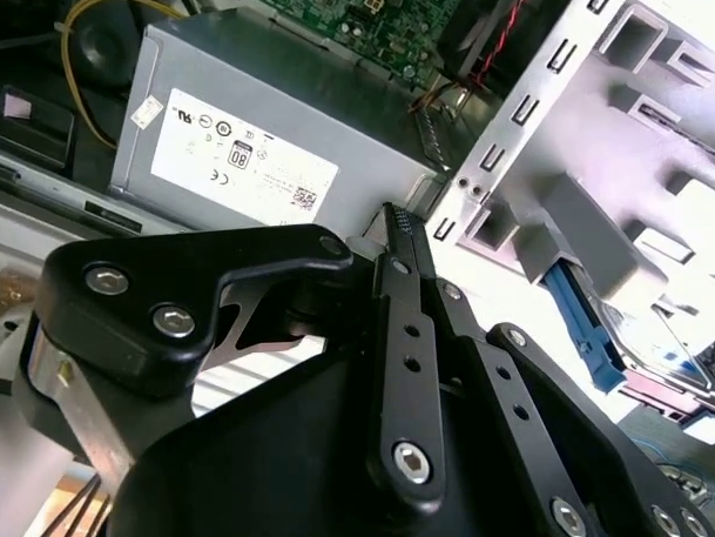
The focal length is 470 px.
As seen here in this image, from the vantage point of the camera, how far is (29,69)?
0.312m

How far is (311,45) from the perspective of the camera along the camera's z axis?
316 millimetres

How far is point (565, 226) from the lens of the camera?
328 mm

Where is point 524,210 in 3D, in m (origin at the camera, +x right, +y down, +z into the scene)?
(0.136, -0.047, 0.377)

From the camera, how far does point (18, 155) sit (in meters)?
0.209

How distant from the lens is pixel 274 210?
22.1 centimetres

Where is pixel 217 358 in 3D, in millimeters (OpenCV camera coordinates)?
(-29, 19, 97)

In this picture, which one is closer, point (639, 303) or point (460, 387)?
point (460, 387)

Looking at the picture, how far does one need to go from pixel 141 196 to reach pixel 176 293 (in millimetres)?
160

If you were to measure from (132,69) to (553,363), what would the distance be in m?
0.346

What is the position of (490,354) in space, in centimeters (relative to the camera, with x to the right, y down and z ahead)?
(2.9, 1.9, 10.0)

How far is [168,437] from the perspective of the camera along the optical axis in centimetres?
6.3

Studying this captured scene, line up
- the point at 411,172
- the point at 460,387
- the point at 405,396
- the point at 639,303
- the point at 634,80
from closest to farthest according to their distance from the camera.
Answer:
1. the point at 405,396
2. the point at 460,387
3. the point at 411,172
4. the point at 639,303
5. the point at 634,80

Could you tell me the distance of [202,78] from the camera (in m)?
0.191

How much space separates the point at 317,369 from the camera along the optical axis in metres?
0.086

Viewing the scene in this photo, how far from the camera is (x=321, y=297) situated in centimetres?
11.3

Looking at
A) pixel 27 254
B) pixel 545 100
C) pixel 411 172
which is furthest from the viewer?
pixel 27 254

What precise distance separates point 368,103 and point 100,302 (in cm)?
20.5

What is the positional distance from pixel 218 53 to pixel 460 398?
0.172 meters

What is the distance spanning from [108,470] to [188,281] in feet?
0.107

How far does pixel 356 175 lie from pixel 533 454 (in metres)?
0.155

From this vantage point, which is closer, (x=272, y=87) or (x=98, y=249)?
(x=98, y=249)

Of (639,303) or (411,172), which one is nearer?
(411,172)
